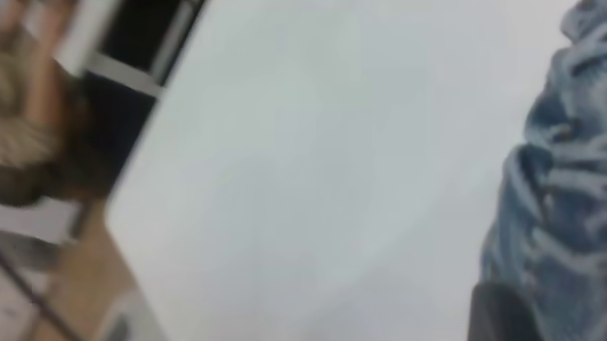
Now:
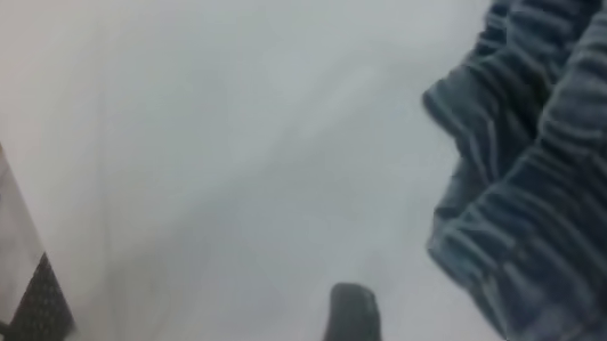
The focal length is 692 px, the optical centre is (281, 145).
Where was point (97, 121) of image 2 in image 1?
[224, 256]
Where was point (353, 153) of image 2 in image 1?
[413, 260]
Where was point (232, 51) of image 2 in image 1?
[317, 192]
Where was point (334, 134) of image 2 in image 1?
[398, 246]
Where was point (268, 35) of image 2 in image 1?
[342, 177]
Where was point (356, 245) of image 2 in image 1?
[424, 329]
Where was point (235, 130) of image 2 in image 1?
[327, 252]
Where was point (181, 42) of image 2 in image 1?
[280, 188]
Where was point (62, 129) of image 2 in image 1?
[197, 265]
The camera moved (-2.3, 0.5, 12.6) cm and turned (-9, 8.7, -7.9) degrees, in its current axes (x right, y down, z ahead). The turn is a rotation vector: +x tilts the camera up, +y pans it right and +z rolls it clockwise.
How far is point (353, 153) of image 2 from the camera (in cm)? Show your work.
Match in image 1: (413, 260)
Lens distortion: small
With the camera's turn undone = (413, 260) rotated by (9, -8.7, 7.9) degrees = (296, 159)
Parallax in x = 296 − 353 = -57 px
Pixels from centre = 296 − 281 = 15 px
Depth = (focal length × move right − pixels from centre × move ahead) ÷ parallax = (692 × (-2.3) − 15 × 12.6) ÷ (-57) = (-1591.6 − 189) ÷ (-57) = -1780.6 ÷ (-57) = 31.2 cm
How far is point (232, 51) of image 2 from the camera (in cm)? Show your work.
Match in image 1: (317, 192)
Lens distortion: small
With the camera's turn undone = (317, 192) rotated by (9, -8.7, 7.9) degrees = (212, 80)
Parallax in y = 80 − 51 = 29 px
Pixels from centre = 80 − 145 = -65 px
Depth = (focal length × move down − pixels from centre × move ahead) ÷ parallax = (692 × 0.5 − (-65) × 12.6) ÷ 29 = (346 − (-819)) ÷ 29 = 1165 ÷ 29 = 40.2 cm
